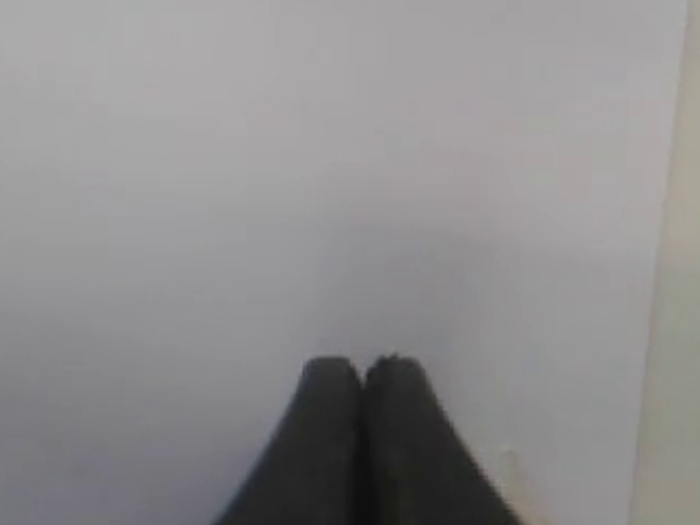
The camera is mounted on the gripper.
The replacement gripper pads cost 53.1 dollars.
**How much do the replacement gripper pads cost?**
The replacement gripper pads cost 53.1 dollars.

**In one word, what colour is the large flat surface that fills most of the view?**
Grey

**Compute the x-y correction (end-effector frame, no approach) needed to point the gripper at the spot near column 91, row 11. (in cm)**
Move the gripper 3.8 cm left and 3.9 cm up.

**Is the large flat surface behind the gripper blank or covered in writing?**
The surface is blank.

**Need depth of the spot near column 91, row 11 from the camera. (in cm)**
14.9 cm, roughly.

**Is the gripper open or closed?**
The gripper looks closed, with its two dark fingers together.

